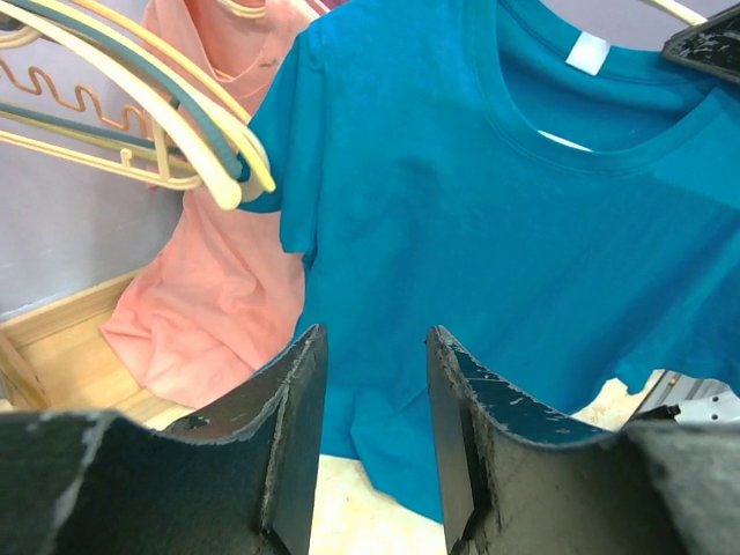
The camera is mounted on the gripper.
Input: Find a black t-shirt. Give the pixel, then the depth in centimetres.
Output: not in this picture
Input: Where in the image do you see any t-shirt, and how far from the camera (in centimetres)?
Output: 497,220, 38 cm
